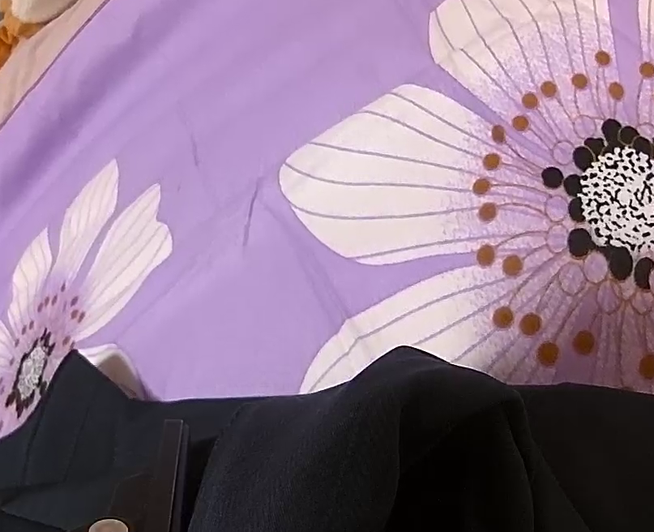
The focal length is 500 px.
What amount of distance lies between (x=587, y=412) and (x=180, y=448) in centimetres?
9.0

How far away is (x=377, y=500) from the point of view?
0.226 feet

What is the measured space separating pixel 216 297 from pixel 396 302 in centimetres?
7.7

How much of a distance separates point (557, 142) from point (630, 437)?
0.087m

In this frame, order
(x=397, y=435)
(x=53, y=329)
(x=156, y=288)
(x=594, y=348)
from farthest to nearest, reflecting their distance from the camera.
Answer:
1. (x=53, y=329)
2. (x=156, y=288)
3. (x=594, y=348)
4. (x=397, y=435)

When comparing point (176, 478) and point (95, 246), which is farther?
point (95, 246)

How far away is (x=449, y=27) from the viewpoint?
0.612 ft

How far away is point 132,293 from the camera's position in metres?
0.224

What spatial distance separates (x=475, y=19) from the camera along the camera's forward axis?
181mm

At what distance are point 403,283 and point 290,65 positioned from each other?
0.464 ft

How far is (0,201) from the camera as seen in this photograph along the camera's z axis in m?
0.375

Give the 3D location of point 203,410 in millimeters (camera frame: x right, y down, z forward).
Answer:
(-41, 49, 161)

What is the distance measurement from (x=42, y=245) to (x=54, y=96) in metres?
0.133

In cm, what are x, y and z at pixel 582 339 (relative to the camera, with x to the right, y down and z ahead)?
(6.5, 1.6, 11.4)

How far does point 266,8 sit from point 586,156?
0.225 metres

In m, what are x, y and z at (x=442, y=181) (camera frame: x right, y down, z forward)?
(0.038, -0.027, 0.158)

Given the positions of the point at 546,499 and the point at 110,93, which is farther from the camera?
the point at 110,93

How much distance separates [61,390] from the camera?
0.618 feet

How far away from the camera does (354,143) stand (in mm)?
186

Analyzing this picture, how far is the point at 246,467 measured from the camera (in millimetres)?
78

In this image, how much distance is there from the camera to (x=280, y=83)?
0.235m

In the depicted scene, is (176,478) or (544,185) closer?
(176,478)

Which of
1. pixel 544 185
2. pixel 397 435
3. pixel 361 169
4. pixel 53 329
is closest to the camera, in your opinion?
pixel 397 435
